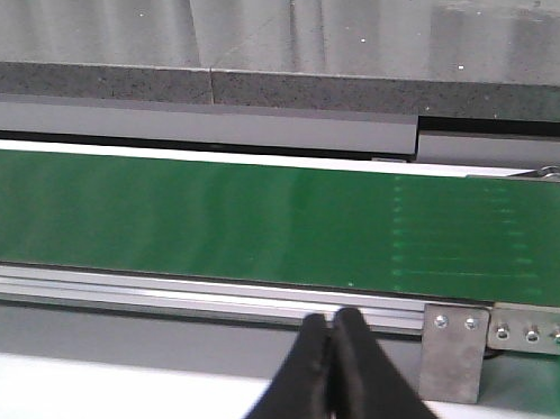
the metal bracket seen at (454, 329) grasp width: 3 centimeters
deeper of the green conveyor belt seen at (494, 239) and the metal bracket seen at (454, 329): the green conveyor belt
